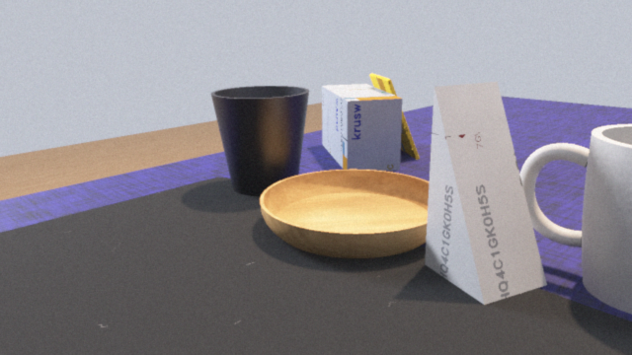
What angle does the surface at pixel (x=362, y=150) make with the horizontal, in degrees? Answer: 90
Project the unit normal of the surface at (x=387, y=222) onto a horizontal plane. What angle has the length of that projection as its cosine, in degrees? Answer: 90
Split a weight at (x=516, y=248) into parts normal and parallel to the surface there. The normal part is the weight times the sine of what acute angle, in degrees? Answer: 25
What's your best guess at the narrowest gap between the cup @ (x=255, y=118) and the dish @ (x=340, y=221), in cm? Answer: 1.9
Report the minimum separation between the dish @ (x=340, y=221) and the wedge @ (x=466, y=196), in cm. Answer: 0.9
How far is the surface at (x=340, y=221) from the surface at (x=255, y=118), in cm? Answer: 11.2
